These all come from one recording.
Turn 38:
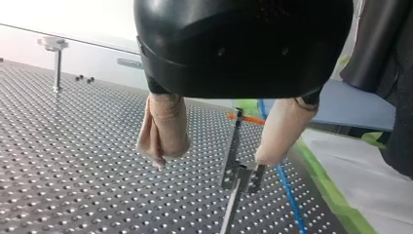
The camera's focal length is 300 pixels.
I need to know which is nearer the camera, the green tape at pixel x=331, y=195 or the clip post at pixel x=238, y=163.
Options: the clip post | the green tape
the clip post
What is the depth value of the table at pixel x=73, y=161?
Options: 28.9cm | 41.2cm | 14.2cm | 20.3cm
41.2cm
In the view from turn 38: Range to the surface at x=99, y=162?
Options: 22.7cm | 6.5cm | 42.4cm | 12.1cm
42.4cm
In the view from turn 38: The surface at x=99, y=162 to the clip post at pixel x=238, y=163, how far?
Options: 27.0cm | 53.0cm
27.0cm
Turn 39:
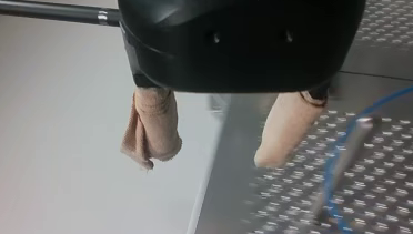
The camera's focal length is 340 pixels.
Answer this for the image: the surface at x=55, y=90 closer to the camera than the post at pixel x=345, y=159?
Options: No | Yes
No
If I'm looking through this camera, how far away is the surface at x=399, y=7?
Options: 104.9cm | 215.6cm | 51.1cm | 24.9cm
51.1cm
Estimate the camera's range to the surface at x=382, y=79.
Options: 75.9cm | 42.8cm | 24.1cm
42.8cm
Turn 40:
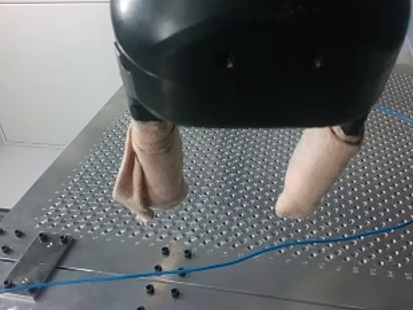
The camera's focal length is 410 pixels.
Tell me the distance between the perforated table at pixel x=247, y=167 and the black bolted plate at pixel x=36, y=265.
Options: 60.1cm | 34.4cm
34.4cm
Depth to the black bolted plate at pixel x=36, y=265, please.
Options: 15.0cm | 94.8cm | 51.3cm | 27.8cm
51.3cm
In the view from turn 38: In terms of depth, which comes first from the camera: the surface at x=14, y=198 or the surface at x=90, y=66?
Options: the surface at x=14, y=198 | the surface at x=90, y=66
the surface at x=14, y=198
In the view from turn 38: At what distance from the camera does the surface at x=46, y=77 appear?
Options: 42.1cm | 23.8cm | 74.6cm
74.6cm
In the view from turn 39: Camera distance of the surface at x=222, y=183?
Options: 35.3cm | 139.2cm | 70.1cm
35.3cm
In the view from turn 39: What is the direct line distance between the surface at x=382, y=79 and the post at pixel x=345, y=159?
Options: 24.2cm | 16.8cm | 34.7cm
24.2cm
